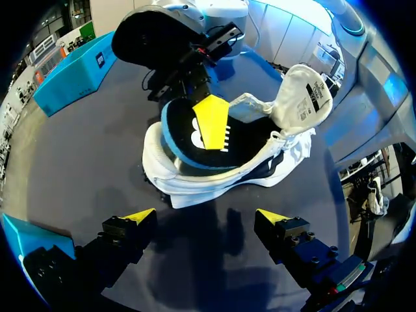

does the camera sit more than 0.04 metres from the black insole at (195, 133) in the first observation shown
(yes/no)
yes
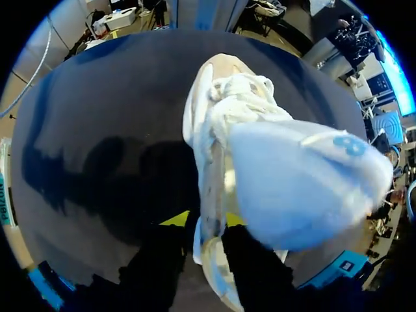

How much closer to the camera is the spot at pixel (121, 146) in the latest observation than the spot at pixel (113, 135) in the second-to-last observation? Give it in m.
0.067
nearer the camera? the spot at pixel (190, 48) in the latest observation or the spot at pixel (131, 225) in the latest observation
spot at pixel (131, 225) in the latest observation
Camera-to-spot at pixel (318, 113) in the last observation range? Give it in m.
0.222
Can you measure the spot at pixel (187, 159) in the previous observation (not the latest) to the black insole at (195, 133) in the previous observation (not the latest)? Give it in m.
0.020
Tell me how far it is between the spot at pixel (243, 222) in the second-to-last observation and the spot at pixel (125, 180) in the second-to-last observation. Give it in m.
0.200
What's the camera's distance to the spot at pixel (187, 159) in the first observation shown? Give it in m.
0.089
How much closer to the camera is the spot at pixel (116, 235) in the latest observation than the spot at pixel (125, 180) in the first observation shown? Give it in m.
0.047
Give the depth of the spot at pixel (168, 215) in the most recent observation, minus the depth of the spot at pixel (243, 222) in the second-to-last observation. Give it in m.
-0.025
